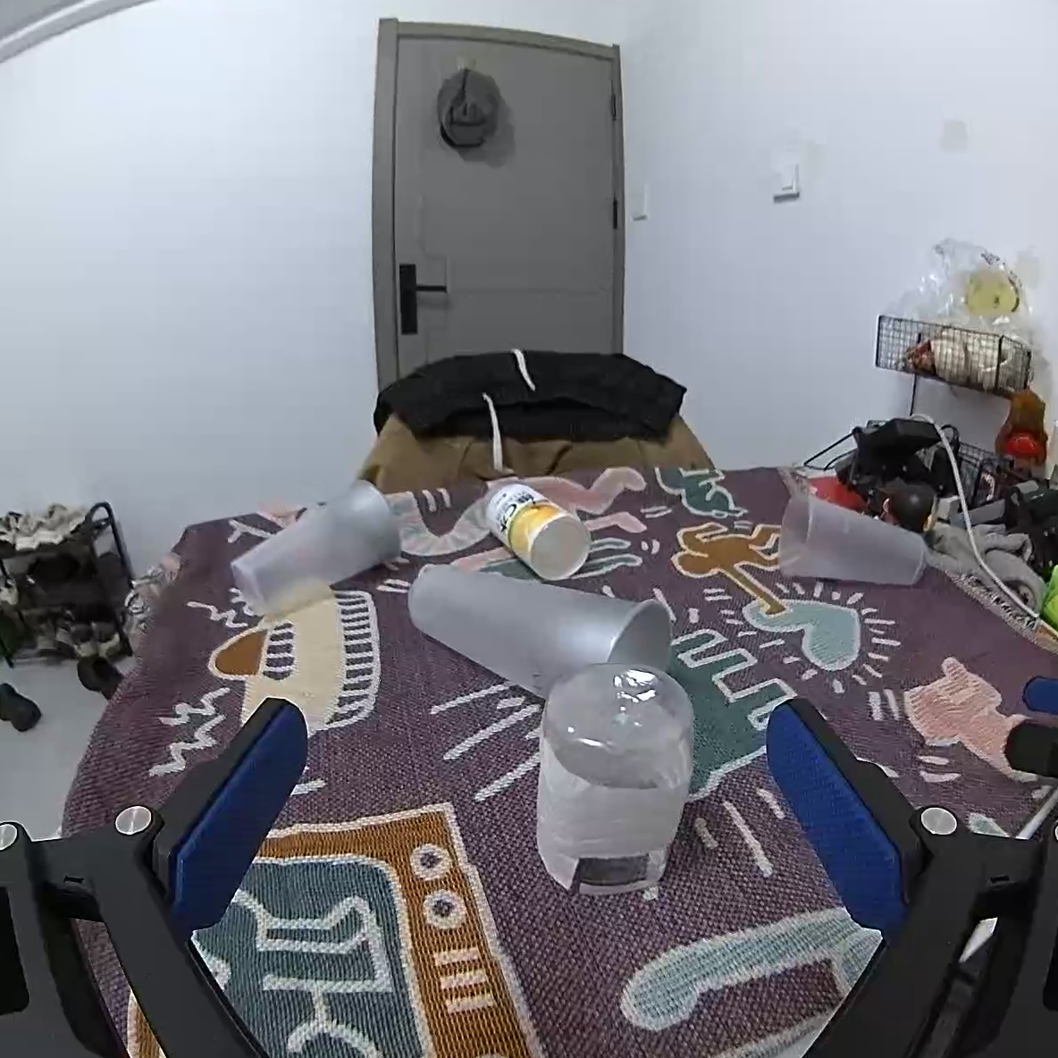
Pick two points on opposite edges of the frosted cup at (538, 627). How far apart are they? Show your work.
True span ≈ 6.8 cm
Endpoints: (528, 690), (546, 584)
Span in pixels = √((546 − 528)² + (690 − 584)²) = 108 px
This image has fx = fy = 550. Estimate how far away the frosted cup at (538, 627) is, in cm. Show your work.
Distance = focal length × true span / span in pixels = 550 × 6.8 / 108 = 34.6 cm
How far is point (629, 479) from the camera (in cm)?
68.4
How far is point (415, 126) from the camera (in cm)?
137.7
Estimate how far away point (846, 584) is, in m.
0.488
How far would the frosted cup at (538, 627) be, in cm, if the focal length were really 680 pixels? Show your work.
Distance = focal length × true span / span in pixels = 680 × 6.8 / 108 = 42.8 cm
